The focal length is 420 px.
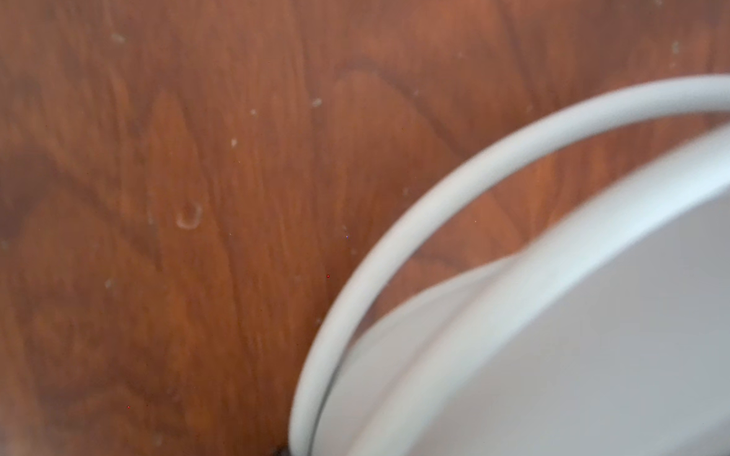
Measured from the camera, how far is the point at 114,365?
77 millimetres

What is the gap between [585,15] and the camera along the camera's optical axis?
0.351 feet

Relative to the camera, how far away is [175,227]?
0.253 ft

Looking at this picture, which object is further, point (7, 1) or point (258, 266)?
point (258, 266)

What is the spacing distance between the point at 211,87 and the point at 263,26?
1.5 centimetres

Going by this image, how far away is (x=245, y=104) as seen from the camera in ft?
0.256

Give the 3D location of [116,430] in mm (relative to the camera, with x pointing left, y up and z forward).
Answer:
(51, -39, 80)

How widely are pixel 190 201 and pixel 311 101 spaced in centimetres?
3.0

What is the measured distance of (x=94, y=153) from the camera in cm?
6.9

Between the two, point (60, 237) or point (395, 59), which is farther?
point (395, 59)

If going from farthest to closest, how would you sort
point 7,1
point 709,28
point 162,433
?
point 709,28
point 162,433
point 7,1

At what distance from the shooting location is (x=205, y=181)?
0.078 metres

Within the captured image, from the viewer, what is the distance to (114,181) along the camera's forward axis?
0.071m

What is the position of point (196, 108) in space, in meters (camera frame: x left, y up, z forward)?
(0.032, 0.021, 0.074)

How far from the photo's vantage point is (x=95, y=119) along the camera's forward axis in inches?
2.67

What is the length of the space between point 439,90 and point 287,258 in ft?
0.157

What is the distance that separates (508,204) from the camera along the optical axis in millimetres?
107

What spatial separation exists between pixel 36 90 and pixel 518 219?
0.105m

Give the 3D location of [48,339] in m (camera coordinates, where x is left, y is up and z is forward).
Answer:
(0.059, -0.020, 0.071)

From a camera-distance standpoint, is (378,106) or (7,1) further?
(378,106)

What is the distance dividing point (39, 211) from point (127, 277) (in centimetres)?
1.8

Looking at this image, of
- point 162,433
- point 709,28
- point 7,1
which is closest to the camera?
point 7,1

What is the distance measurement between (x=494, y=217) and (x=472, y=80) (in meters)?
0.031
